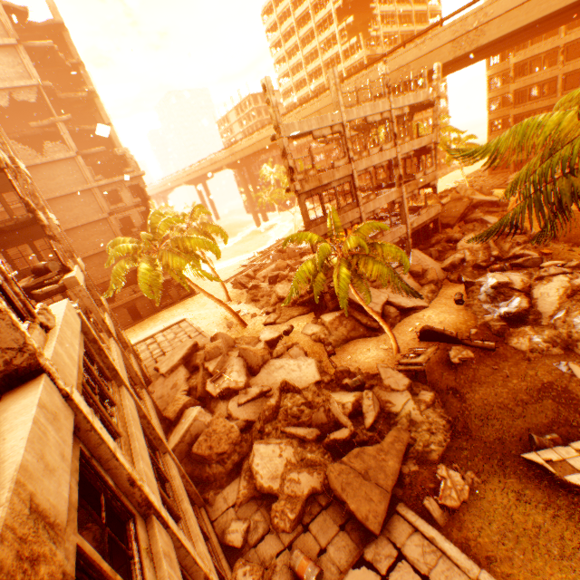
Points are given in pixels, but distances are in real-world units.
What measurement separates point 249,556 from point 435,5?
8589 cm

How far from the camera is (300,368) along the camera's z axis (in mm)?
16953

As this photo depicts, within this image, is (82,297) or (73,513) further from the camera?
(82,297)

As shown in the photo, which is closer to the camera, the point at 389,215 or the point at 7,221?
the point at 7,221

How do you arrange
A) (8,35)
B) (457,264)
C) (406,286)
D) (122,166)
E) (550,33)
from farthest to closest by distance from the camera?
(550,33) > (122,166) > (8,35) > (457,264) > (406,286)

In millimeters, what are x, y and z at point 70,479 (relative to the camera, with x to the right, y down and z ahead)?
(-2189, 1891, 2889)

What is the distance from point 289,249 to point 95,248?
2168 cm

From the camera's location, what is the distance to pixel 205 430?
12.5 meters

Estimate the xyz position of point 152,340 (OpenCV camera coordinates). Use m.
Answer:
(-12.95, 4.75, 27.36)

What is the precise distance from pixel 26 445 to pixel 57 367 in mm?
1856

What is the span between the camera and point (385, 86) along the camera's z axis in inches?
807

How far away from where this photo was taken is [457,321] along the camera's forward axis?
17.5m

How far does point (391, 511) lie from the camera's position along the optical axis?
9656 mm

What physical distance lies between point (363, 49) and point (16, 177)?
56426 mm

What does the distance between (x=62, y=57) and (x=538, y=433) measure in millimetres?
46243

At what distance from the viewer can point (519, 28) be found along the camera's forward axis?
24.0m

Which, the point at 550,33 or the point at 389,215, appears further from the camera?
the point at 550,33

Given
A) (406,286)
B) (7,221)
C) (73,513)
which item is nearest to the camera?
(73,513)

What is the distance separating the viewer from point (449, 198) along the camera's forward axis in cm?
3462

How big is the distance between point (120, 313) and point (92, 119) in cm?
2545

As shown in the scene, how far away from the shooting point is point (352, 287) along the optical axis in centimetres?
1557

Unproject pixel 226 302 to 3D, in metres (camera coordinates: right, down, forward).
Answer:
(-6.98, 1.34, 31.69)

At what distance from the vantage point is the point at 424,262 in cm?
2322
